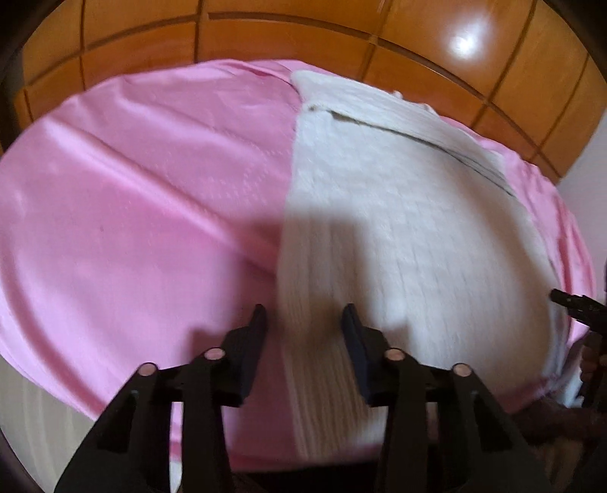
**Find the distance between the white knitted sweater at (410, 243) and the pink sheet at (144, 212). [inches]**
Just about 8.1 in.

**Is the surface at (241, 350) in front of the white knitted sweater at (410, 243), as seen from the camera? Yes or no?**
yes

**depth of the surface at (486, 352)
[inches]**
Approximately 5.0 in.

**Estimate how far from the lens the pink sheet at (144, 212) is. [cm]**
The pink sheet at (144, 212) sits about 14.5 cm away.

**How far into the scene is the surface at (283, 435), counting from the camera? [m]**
0.095 m.

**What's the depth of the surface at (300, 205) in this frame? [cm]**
About 16.6 cm from the camera.

